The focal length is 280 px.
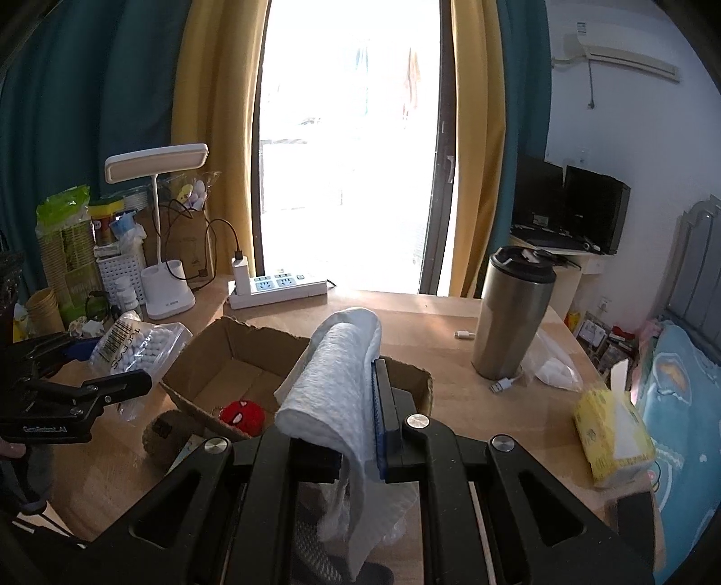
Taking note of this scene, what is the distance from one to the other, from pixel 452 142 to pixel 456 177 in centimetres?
32.7

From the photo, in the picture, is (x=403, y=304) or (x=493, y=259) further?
(x=403, y=304)

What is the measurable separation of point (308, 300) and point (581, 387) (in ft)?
1.584

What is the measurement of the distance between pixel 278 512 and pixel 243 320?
434 millimetres

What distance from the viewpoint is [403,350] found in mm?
391

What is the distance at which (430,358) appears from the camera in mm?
372

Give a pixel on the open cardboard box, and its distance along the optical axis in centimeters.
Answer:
(235,361), 33.9 centimeters

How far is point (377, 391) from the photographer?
3.80 inches

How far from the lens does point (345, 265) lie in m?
1.432

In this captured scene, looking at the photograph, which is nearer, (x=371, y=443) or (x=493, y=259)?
(x=371, y=443)

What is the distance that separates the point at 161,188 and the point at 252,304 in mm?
326

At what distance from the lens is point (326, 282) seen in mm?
569

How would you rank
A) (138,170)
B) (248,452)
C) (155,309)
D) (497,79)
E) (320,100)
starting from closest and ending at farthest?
(248,452) < (138,170) < (155,309) < (497,79) < (320,100)

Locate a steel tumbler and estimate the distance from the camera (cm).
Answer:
(514, 314), 27.7 cm

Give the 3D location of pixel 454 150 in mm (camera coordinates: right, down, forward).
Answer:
(428, -629, 1039)

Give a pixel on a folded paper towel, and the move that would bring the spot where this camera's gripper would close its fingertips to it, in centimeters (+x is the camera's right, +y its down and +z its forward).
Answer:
(336,388), offset (-0.7, -0.9, -5.0)

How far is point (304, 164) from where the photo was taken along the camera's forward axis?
1156mm

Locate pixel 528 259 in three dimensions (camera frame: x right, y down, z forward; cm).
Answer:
(19.3, -3.9, 26.7)

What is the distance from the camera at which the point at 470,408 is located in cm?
28.8

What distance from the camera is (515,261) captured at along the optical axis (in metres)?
0.266
